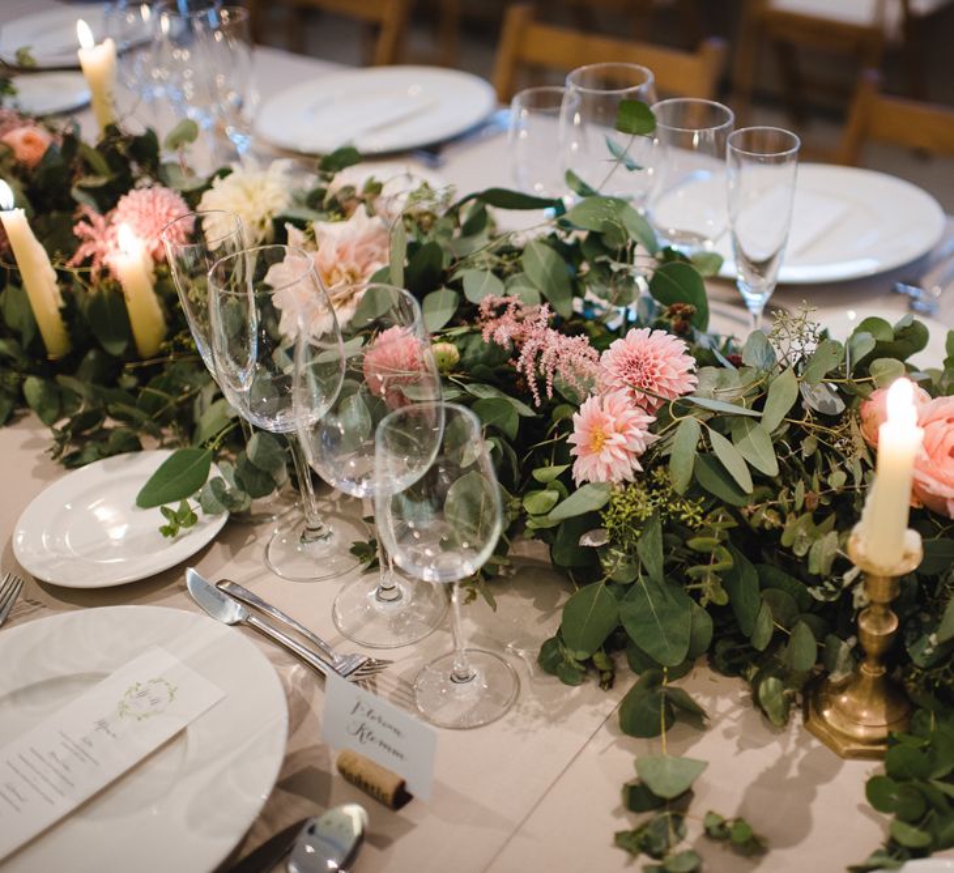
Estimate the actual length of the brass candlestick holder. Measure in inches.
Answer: Approx. 4.8 in
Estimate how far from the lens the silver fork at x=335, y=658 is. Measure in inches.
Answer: Approx. 37.5 in
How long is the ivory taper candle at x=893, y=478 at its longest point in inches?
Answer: Approx. 3.5 in
